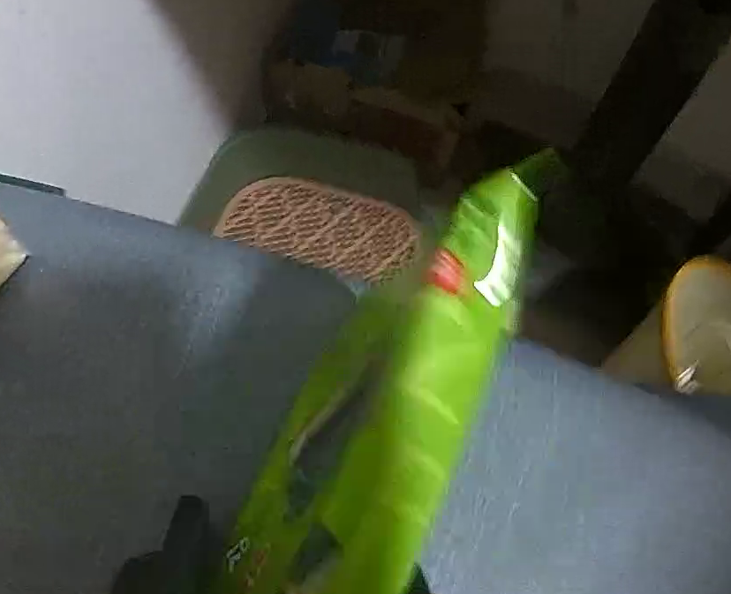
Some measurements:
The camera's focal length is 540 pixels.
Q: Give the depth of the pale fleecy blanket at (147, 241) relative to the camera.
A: There isn't a pale fleecy blanket in this view.
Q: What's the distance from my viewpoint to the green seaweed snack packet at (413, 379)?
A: 79 millimeters.
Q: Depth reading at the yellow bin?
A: About 660 millimeters from the camera.
